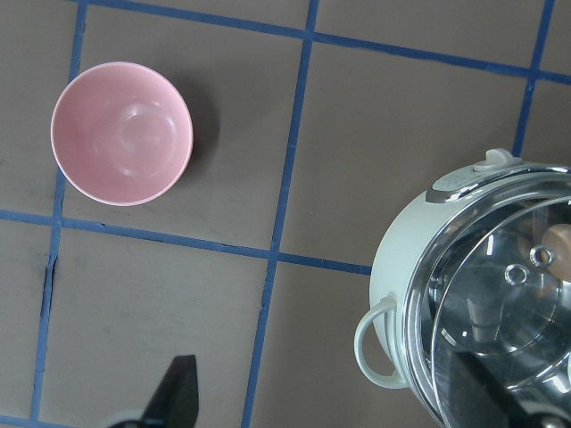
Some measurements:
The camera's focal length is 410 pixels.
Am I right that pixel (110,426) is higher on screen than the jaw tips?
No.
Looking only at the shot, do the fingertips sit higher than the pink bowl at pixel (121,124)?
No.
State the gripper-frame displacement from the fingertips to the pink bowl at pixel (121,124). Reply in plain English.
18.7 centimetres to the left, 12.4 centimetres up and 28.7 centimetres forward to reach the pink bowl at pixel (121,124).
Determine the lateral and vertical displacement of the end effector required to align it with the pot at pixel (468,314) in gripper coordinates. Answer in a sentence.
The gripper should go 16.7 centimetres to the right and 6.7 centimetres down.
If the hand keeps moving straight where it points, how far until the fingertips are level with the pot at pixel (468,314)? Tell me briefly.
The pot at pixel (468,314): 24.4 centimetres.
